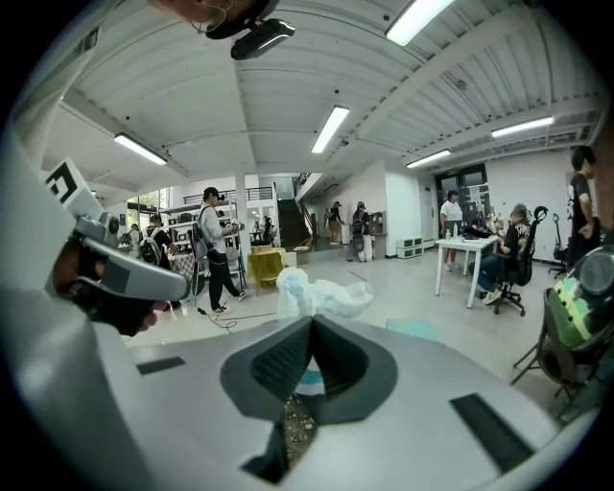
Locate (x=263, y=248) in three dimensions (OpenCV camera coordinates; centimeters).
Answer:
(-75.0, 6.2, 224.1)

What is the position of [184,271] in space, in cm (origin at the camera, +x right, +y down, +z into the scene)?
(-227.2, 48.6, 211.8)

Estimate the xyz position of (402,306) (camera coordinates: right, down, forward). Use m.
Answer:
(1.175, 0.788, 1.601)

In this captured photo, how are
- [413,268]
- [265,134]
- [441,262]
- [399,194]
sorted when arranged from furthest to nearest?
1. [399,194]
2. [413,268]
3. [265,134]
4. [441,262]

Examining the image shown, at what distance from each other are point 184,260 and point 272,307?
6.103 feet

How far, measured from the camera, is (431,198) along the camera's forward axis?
4135 mm

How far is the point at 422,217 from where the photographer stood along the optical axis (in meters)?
4.043

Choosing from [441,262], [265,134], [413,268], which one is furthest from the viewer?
[413,268]

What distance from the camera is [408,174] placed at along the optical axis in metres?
3.747

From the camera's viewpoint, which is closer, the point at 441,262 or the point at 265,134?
the point at 441,262

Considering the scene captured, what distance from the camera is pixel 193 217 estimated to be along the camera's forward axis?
119.87 inches

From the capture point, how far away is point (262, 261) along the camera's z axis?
2.346 metres

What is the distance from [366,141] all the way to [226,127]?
110.21 inches

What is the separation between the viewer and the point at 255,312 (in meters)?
1.821

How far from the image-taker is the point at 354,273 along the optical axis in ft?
9.828

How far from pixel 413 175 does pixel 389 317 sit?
453.4cm

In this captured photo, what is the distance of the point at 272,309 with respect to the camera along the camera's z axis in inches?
74.18

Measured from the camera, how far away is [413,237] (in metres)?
3.950

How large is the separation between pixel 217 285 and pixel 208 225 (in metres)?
0.847

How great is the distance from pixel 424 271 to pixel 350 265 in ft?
5.678

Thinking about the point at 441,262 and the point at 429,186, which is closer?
the point at 441,262

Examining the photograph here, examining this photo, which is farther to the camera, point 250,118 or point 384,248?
point 384,248

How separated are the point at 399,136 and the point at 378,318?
11.846 feet
